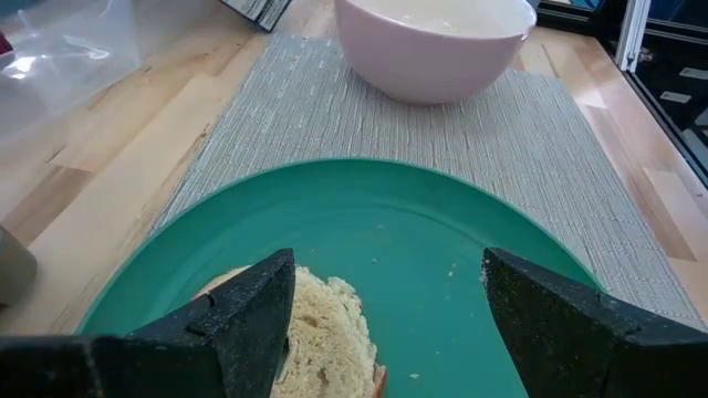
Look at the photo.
Does the bread @ (330,368) lie within 4.3 cm of the gripper's fingertips in a direct line?
no
which direction in depth does the bread @ (330,368) travel to get to the plate @ (387,226): farther from the camera or closer to it?
farther
In the displayed image, does the bread @ (330,368) lie down or up relative to the plate @ (387,226)?
down
